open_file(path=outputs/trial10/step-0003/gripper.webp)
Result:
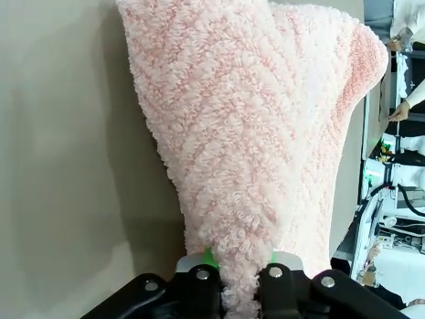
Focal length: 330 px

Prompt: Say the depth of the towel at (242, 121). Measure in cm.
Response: 10.8 centimeters.

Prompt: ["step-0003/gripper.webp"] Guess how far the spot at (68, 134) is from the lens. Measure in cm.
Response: 12.2 centimeters.

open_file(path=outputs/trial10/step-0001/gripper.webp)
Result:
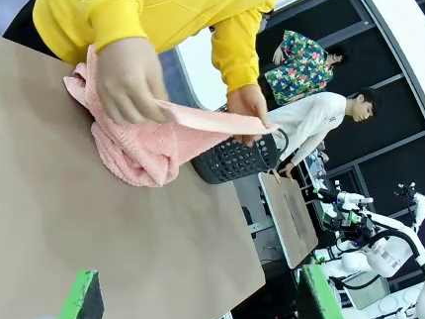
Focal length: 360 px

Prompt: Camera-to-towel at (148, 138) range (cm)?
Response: 63.4 centimeters.

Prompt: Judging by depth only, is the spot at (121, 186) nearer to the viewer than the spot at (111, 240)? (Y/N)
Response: N.

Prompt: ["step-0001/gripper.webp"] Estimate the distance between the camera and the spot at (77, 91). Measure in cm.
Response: 65.6 centimeters.

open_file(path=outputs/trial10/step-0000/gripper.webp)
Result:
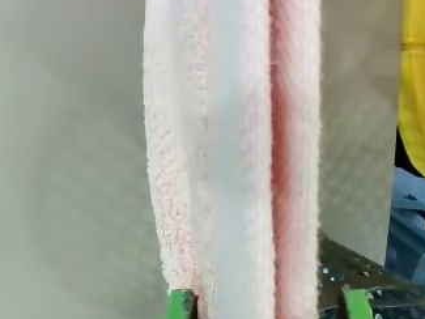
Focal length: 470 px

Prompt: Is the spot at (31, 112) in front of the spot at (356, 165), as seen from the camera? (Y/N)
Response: Y.

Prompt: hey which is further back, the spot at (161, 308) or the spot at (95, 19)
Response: The spot at (161, 308).

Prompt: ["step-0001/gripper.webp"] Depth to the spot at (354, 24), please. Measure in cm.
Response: 463.3 centimeters.

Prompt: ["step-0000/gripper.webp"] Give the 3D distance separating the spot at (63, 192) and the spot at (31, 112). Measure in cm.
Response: 8.8 centimeters.

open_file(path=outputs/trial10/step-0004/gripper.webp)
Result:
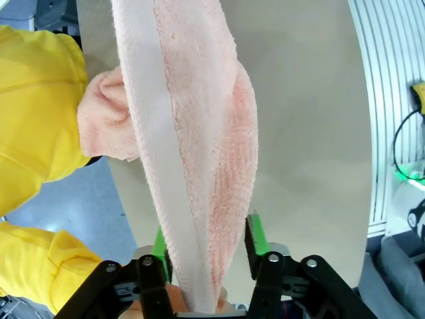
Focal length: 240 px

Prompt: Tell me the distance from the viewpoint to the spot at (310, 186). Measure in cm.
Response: 48.3 centimeters.

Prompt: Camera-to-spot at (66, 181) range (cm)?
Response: 167.4 centimeters.

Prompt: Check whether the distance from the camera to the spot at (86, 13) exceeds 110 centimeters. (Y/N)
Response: N.

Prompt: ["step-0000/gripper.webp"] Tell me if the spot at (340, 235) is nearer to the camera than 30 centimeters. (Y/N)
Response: N.

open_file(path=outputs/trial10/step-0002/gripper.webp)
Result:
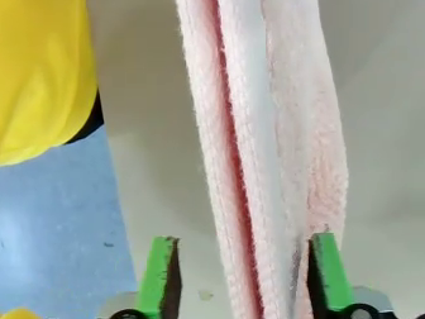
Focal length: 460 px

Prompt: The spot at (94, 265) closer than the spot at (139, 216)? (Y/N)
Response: N.

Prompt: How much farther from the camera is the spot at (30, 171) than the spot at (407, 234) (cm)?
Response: 128.6 centimeters.

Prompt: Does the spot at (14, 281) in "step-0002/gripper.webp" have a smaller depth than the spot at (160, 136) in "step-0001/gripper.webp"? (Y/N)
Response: N.

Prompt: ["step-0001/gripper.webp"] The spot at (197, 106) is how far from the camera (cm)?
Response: 132.0 centimeters.

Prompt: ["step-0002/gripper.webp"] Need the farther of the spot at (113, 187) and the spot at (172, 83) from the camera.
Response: The spot at (113, 187).

